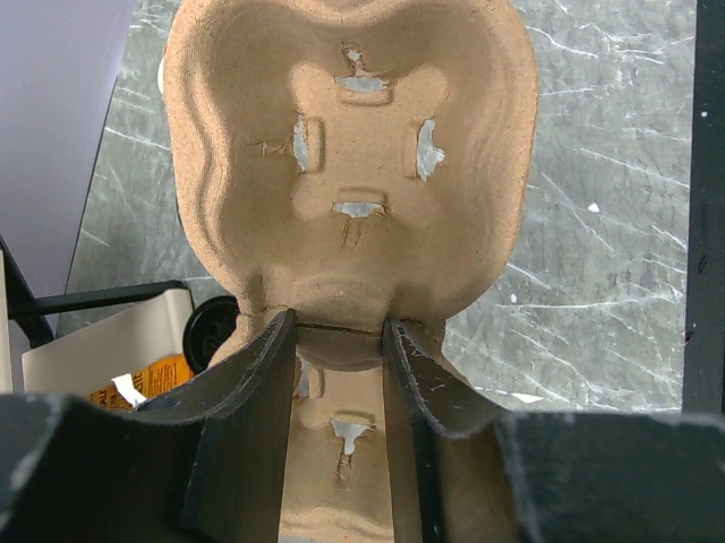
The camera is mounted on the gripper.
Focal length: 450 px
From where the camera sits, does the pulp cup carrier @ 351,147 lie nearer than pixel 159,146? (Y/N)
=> Y
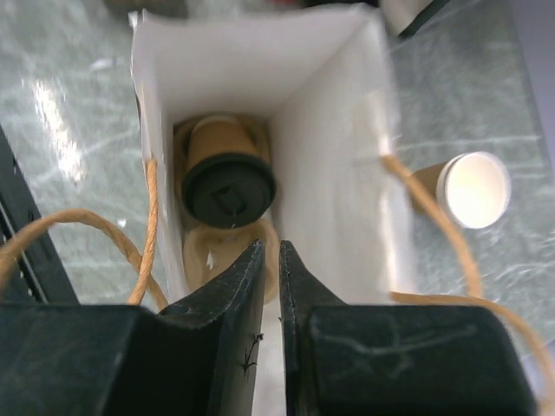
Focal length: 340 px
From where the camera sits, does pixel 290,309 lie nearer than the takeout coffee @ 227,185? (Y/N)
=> Y
